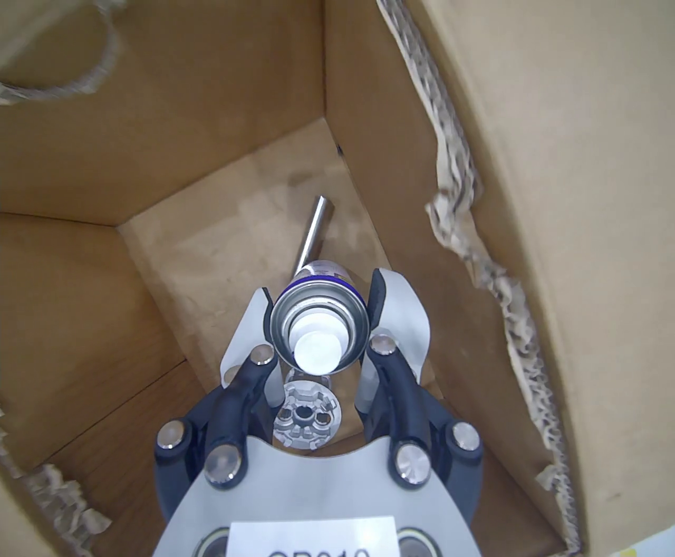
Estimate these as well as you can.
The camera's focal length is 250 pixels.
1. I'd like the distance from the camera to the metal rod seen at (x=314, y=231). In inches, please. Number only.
8.7
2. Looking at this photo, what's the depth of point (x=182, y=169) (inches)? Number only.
7.9
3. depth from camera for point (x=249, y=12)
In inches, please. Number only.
4.1
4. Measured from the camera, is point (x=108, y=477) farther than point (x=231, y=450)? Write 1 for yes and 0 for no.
1
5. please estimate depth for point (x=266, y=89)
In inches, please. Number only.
6.2
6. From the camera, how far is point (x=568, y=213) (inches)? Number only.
3.0
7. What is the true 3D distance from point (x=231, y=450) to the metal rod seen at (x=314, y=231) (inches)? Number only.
7.1
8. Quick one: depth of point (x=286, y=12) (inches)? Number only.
4.3
